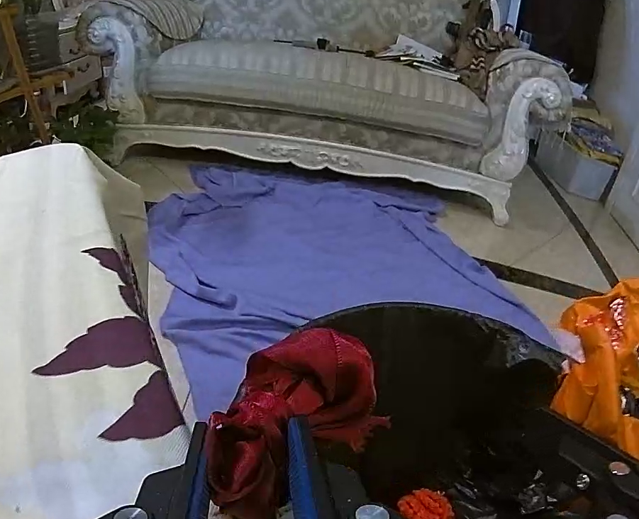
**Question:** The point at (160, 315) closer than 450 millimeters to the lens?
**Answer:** no

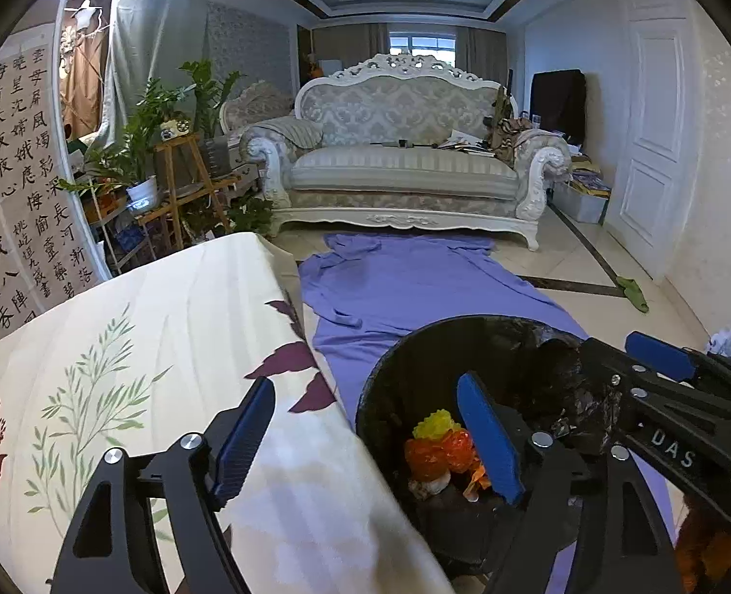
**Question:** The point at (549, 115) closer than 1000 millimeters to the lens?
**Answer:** no

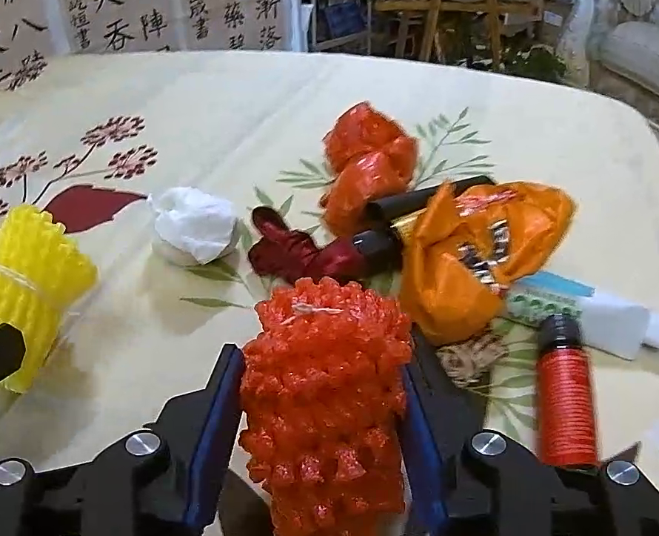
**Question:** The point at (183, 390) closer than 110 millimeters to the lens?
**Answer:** no

